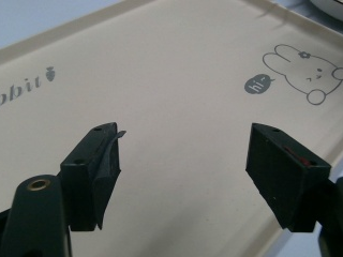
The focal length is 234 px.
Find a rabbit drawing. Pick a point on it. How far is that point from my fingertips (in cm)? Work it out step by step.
Where the fingertips would meet: at (181, 143), depth ≈ 11.4 cm
Rabbit drawing: at (307, 73), depth ≈ 28.2 cm
Ahead = object depth - fingertip depth = 28.2 - 11.4 = 16.8 cm
Right of the fingertips ≈ 16.7 cm
Down from the fingertips ≈ -7.5 cm
Distance = √(ahead² + right² + down²) = √(16.8² + 16.7² + (-7.5)²) = 24.8 cm
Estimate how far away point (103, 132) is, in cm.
9.4
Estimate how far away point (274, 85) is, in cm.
27.1
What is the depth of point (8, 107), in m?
0.24
